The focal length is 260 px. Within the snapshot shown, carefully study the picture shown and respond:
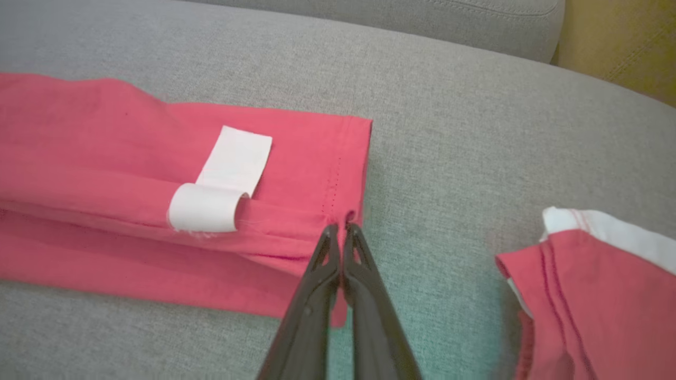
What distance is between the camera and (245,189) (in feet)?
0.41

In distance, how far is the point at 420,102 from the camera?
0.592ft

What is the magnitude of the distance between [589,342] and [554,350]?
0.01m

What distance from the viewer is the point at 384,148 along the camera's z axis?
0.534ft

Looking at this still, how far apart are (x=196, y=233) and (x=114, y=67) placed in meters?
0.18

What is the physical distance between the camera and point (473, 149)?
6.54 inches

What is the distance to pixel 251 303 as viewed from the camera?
4.91 inches

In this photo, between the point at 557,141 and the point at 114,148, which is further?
the point at 557,141

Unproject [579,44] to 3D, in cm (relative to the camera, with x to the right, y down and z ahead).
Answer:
(31.9, -22.2, 32.7)

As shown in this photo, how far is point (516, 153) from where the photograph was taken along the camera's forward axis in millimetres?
167

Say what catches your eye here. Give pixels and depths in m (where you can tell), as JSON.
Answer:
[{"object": "tag", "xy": [222, 182]}, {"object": "red-white cloth", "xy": [596, 300], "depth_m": 0.098}]

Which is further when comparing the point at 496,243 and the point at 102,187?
the point at 496,243

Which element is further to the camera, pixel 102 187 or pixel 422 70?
pixel 422 70

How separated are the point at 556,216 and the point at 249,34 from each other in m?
0.25

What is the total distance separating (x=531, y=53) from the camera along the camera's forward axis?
12.25 inches

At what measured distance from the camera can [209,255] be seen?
0.13 m

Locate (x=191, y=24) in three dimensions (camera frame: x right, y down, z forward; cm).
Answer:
(-12.5, -16.0, 21.5)

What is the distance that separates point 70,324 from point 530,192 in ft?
0.86
